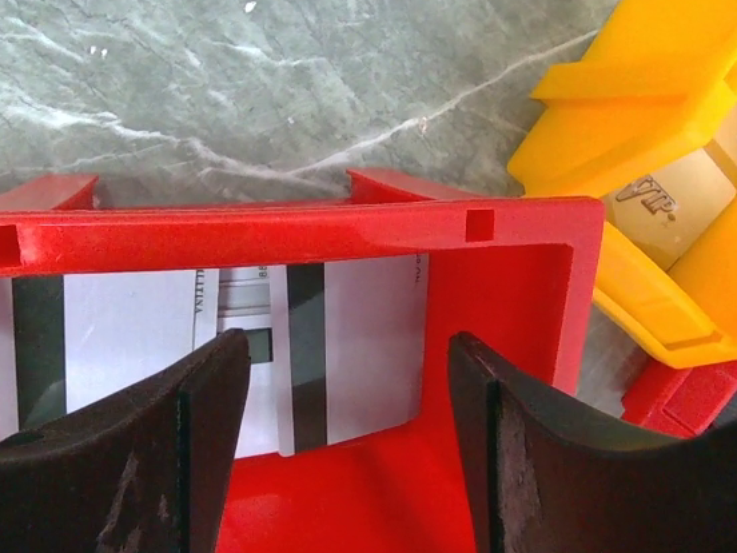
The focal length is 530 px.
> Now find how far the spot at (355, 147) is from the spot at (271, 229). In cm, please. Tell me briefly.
9.0 cm
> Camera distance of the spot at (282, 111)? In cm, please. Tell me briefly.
Close to 16.7 cm.
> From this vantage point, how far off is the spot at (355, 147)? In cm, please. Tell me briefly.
17.9 cm, roughly.
